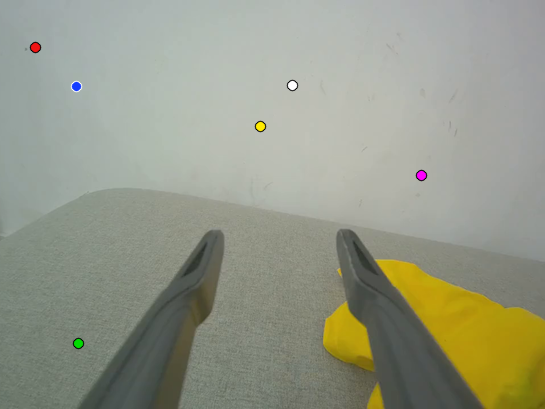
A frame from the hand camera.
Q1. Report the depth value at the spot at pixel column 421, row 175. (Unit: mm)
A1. Approximately 605 mm

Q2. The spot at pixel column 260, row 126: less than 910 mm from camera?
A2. Yes

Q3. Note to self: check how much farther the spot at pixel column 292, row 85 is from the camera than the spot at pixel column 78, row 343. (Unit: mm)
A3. Approximately 322 mm

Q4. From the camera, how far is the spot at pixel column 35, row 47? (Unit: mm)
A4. Approximately 587 mm

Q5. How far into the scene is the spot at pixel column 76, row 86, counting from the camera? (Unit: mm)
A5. Approximately 614 mm

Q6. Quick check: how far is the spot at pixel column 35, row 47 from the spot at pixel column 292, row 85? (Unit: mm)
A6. Approximately 549 mm

